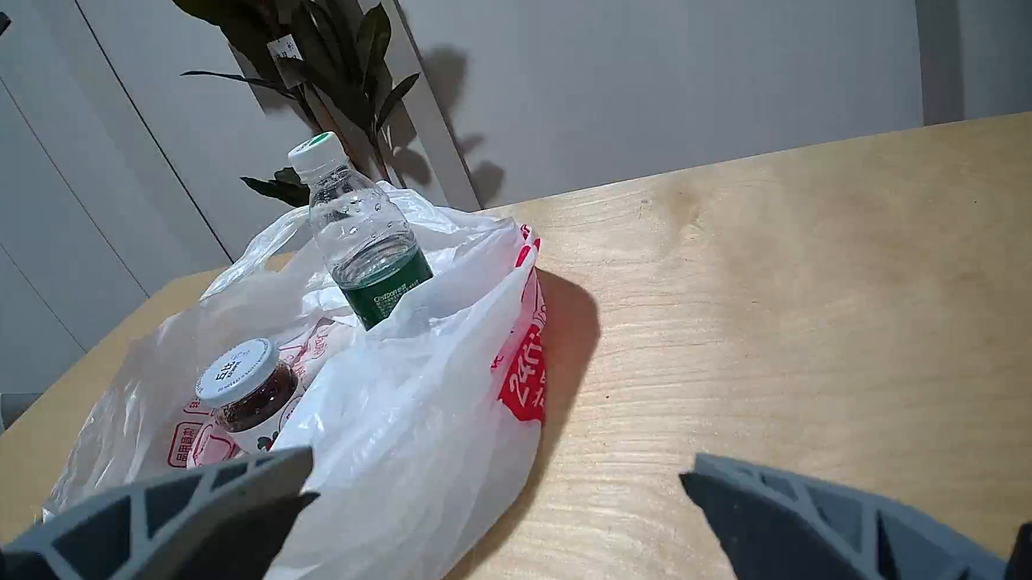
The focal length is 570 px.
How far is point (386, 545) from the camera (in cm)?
26.3
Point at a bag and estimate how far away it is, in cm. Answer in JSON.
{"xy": [423, 417], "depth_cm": 27.9}
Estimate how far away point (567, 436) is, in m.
0.325
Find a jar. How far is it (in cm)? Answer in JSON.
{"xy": [251, 385], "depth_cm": 35.5}
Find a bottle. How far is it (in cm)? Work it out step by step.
Location: (365, 240)
Edges: (318, 247), (389, 201)
Size in the image = √((389 - 318)² + (247 - 201)²) = 85 px
True size ≈ 5.4 cm
Depth = focal length × true size / size in the image = 570 × 5.4 / 85 = 36.2 cm
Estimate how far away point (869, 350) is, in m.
0.290
